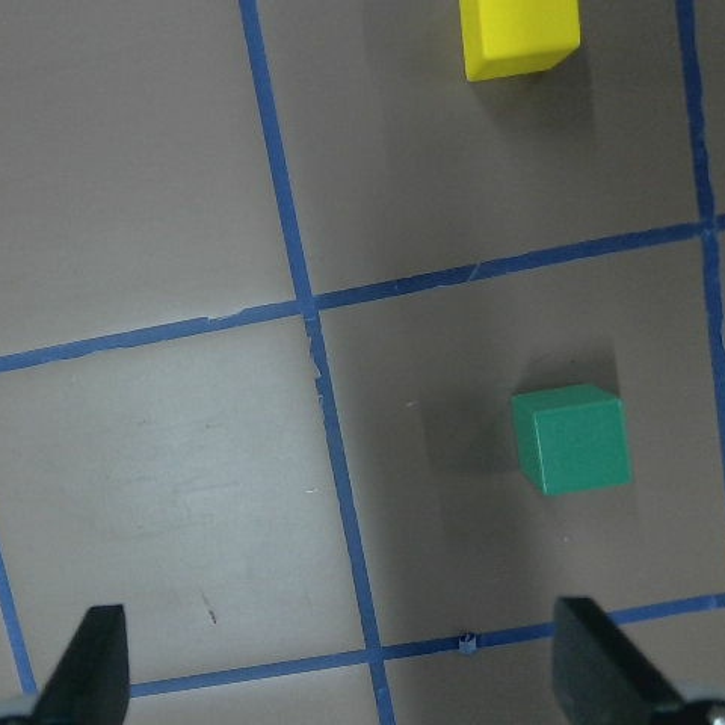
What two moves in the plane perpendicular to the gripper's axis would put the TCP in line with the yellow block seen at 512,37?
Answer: right: 10.4 centimetres, then up: 20.1 centimetres
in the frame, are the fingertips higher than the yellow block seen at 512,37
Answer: no
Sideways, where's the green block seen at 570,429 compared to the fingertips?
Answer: right: 14.6 centimetres
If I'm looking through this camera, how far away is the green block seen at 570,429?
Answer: 38.8 centimetres
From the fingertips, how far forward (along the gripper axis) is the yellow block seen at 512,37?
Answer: 22.1 centimetres
